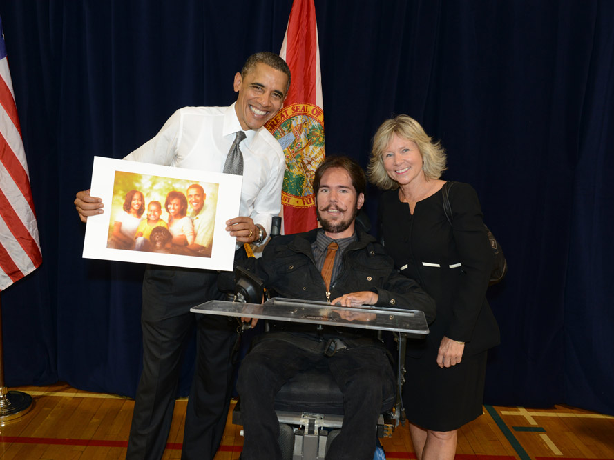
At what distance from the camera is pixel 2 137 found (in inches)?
129

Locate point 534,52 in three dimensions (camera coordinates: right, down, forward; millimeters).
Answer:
(1673, -1303, 3592)

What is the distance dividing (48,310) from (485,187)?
138 inches

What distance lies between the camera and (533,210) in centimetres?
370

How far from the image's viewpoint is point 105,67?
145 inches

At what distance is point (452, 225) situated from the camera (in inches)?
90.9

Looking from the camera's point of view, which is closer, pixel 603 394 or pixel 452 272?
pixel 452 272

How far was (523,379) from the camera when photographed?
3840mm

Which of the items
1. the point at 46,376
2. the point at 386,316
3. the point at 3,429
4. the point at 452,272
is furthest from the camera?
the point at 46,376

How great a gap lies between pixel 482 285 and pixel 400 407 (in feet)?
2.18

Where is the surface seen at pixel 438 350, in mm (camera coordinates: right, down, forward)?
(642, 588, 2398)

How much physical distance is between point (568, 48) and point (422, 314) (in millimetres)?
2695

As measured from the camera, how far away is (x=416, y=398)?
251 centimetres

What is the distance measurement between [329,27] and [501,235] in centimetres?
203

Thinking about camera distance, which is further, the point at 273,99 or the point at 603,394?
the point at 603,394

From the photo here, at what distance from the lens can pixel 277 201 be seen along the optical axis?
9.35 feet

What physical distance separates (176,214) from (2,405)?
7.46ft

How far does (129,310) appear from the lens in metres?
3.77

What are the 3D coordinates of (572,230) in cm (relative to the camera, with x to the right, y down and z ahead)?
(204, 0, 374)

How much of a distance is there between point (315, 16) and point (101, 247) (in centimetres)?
224

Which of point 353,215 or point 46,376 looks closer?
point 353,215

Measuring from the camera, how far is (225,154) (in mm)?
2606

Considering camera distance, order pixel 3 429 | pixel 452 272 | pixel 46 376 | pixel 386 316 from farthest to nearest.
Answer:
1. pixel 46 376
2. pixel 3 429
3. pixel 452 272
4. pixel 386 316
